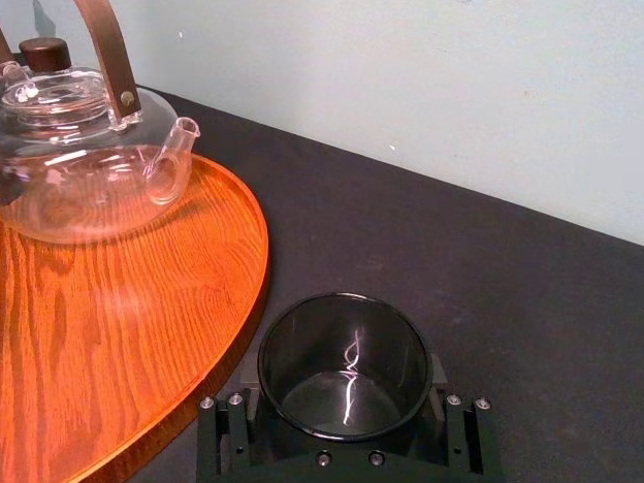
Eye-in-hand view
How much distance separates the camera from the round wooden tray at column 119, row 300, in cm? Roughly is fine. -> 25
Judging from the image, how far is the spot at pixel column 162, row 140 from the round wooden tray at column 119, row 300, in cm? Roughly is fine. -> 11
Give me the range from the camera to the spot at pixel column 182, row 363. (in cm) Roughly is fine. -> 22
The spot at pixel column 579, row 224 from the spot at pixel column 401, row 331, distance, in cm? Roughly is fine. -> 25
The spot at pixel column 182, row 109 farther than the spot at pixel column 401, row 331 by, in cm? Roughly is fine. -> 33
